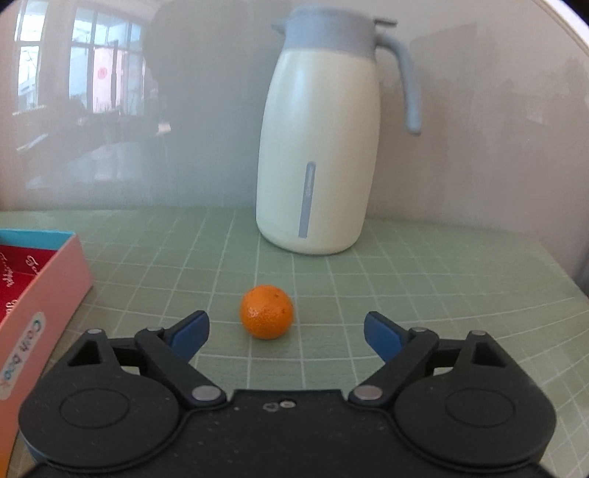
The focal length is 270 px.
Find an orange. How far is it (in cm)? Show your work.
Position in the image: (267, 309)
Edge pixels: (252, 288), (280, 335)
Size in the image = √((280 - 252)² + (335 - 288)²) = 55 px
Actual size ≈ 3.7 cm
Distance = focal length · actual size / size in the image = 270 · 3.7 / 55 = 18.2 cm
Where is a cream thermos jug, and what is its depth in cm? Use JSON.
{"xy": [322, 113], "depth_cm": 21.8}
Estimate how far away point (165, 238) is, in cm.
29.2
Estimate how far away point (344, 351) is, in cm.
18.4
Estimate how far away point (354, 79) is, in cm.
20.5
